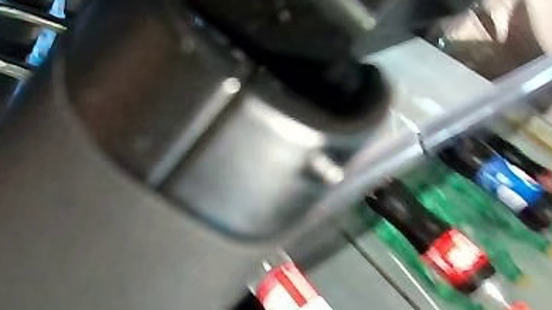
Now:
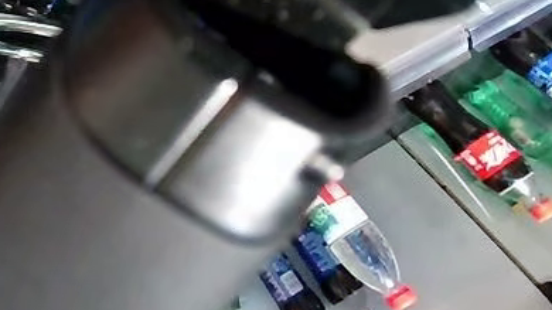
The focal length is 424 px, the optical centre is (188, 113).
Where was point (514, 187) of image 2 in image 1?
[484, 289]
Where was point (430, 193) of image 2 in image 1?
[393, 304]
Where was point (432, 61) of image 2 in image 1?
[391, 159]
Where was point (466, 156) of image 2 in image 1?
[432, 256]
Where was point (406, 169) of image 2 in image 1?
[367, 276]
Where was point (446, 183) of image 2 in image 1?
[407, 292]
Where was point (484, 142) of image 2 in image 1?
[448, 240]
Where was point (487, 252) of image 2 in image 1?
out of view
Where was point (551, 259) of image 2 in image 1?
out of view
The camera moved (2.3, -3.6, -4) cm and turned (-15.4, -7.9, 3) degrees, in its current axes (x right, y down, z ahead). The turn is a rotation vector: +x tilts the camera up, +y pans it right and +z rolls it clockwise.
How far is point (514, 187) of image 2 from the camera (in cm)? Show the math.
Match in image 1: (484, 289)
Lens distortion: small
With the camera's turn undone = (484, 289) rotated by (15.4, 7.9, -3) degrees = (561, 161)
Shift in x = 561 - 514 = 47 px
Pixels from centre = 561 - 188 = 373 px
Depth = (focal length * move right - pixels from centre * move ahead) / shift = (424 * 2.3 - 373 * (-4)) / 47 = (975.2 - (-1492)) / 47 = 2467.2 / 47 = 52.5 cm
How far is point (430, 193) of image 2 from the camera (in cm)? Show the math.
Match in image 1: (393, 304)
Lens distortion: small
With the camera's turn undone = (393, 304) rotated by (15.4, 7.9, -3) degrees = (458, 176)
Shift in x = 458 - 430 = 28 px
Pixels from centre = 458 - 188 = 270 px
Depth = (focal length * move right - pixels from centre * move ahead) / shift = (424 * 2.3 - 270 * (-4)) / 28 = (975.2 - (-1080)) / 28 = 2055.2 / 28 = 73.4 cm
